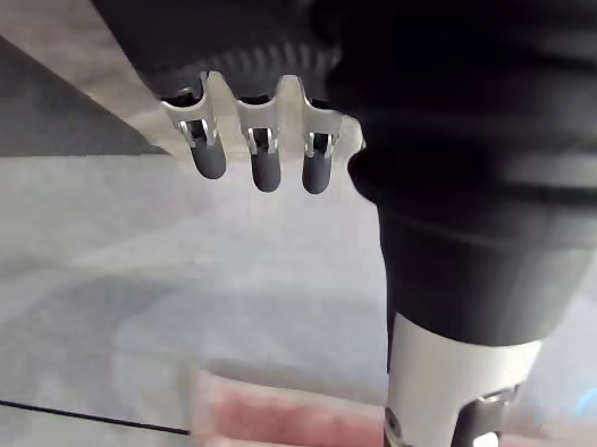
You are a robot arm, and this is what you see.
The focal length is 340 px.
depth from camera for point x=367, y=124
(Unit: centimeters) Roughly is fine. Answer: 6 centimeters
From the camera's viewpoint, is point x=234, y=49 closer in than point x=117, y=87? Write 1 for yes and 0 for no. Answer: 1
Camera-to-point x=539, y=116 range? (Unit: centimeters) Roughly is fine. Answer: 4 centimeters
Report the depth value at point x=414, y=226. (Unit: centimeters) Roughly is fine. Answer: 6 centimeters
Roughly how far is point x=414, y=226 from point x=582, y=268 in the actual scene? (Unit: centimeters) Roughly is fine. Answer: 3 centimeters
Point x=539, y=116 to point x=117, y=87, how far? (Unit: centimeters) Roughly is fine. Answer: 16 centimeters
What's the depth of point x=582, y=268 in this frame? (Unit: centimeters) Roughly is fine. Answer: 6 centimeters
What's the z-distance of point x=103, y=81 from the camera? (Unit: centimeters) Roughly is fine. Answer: 15 centimeters
